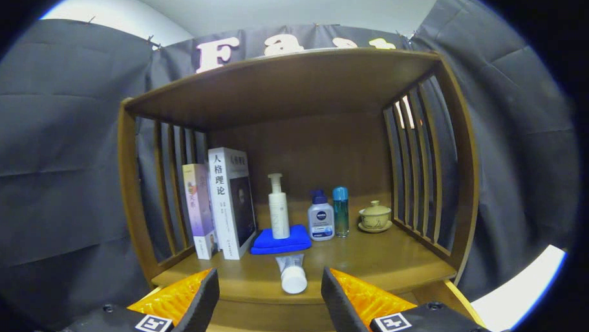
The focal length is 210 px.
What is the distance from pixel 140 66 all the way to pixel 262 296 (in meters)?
1.446

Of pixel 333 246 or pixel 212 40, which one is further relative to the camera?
pixel 212 40

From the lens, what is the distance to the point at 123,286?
1.693 feet

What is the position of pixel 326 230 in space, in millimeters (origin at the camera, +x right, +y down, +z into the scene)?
(77, 171, 475)

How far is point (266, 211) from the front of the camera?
596 millimetres

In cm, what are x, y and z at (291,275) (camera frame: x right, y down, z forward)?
(0.0, 17.3, 25.8)

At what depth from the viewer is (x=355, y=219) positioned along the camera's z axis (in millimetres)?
572

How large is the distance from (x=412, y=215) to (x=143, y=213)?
566 mm

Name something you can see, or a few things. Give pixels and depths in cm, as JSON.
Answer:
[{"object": "white tube", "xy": [293, 272], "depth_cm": 26.4}, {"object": "tall white pump bottle", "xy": [279, 207], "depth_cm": 49.2}, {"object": "folded blue cloth", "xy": [280, 246], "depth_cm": 42.7}, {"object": "saucer", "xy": [375, 230], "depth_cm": 47.6}, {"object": "slatted wooden hutch", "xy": [280, 82], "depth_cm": 36.0}, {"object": "tabletop", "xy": [372, 265], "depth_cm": 32.0}]

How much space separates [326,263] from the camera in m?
0.353

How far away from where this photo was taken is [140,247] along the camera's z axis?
0.272 metres

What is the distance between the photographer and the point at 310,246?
0.434m

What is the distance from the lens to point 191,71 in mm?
1019

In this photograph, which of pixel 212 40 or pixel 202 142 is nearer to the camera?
pixel 202 142

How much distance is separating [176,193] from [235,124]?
282mm

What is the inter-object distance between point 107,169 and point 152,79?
0.688 metres

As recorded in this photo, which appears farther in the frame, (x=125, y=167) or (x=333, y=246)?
(x=333, y=246)

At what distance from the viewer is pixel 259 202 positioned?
0.598 m
